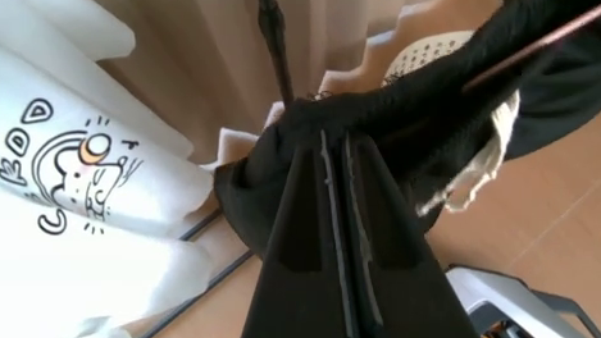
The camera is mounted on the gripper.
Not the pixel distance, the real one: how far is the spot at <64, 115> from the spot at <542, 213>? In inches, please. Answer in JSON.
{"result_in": 50.7}

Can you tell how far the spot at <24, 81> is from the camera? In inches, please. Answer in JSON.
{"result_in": 17.0}

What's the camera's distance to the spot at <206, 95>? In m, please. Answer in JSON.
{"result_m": 1.033}

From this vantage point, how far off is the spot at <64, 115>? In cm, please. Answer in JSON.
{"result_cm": 49.2}

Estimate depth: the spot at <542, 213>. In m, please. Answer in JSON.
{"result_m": 1.251}

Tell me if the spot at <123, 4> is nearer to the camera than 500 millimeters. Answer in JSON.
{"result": false}

